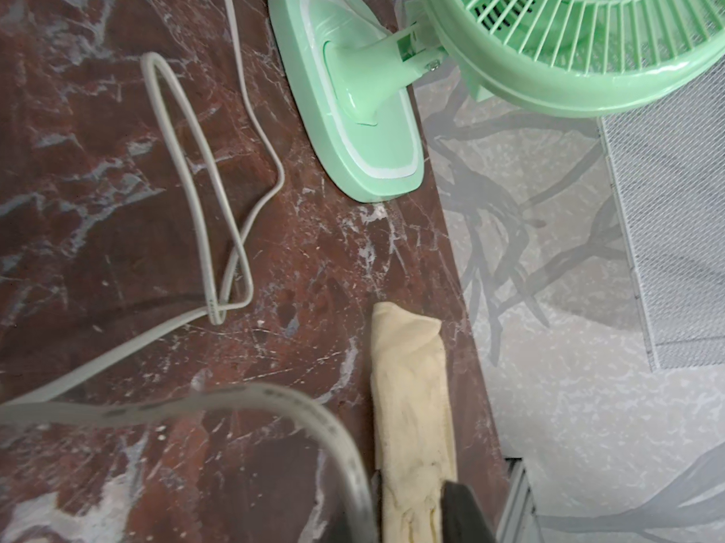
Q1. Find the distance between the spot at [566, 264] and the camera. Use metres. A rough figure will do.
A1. 0.52 metres

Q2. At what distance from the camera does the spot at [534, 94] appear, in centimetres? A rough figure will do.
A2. 23 centimetres

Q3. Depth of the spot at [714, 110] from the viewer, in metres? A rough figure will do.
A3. 0.40 metres

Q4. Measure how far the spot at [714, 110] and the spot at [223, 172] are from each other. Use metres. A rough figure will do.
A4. 0.52 metres

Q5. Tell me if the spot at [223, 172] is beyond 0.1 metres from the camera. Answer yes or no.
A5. yes

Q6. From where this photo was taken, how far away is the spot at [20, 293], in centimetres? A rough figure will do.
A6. 16 centimetres

